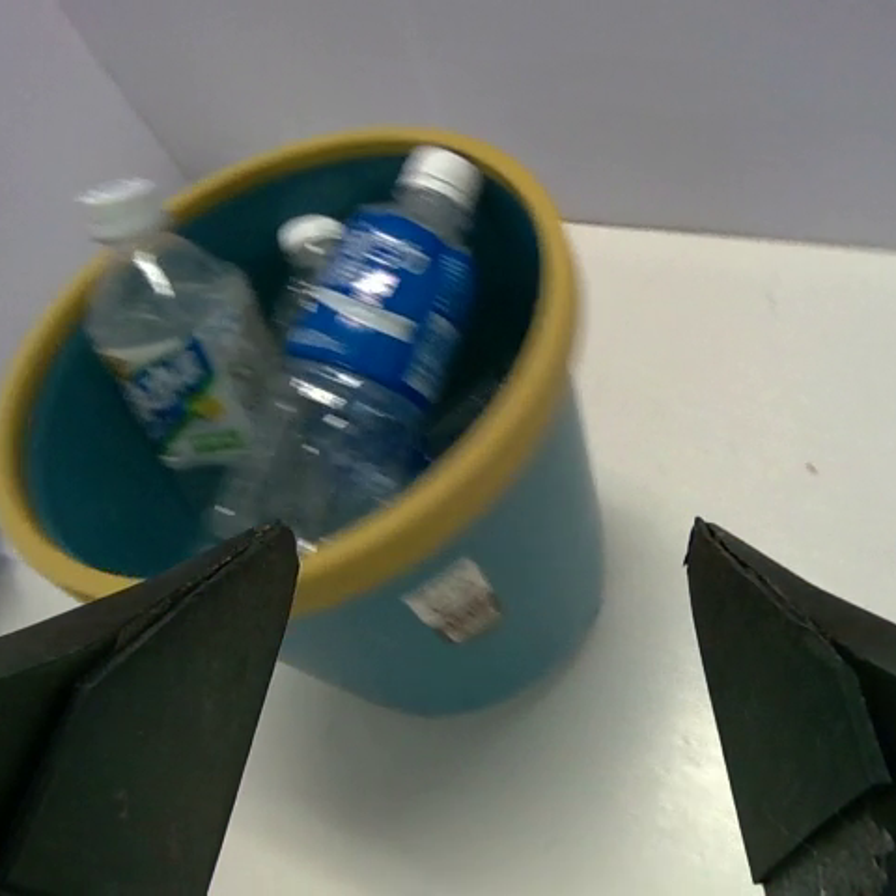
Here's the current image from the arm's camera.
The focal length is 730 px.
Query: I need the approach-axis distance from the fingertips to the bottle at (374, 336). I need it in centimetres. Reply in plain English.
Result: 13.6 cm more.
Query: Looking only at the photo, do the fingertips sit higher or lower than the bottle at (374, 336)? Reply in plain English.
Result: In the photo, the fingertips appear lower than the bottle at (374, 336).
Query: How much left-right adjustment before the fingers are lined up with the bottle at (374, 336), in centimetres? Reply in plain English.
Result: Roughly 5.2 cm to the left.
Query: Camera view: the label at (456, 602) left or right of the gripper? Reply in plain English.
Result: Left for the label at (456, 602).
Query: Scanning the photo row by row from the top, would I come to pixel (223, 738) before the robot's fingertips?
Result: No.
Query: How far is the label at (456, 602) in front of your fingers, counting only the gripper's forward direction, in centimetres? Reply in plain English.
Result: Something like 6.2 cm.
